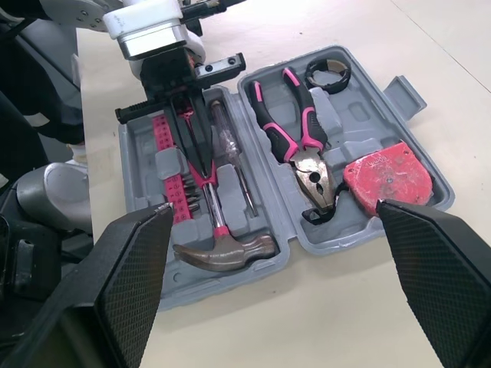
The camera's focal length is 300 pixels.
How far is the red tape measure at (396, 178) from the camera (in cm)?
22.6
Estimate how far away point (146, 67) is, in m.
0.222
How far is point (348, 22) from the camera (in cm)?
35.4
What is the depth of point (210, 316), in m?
0.218
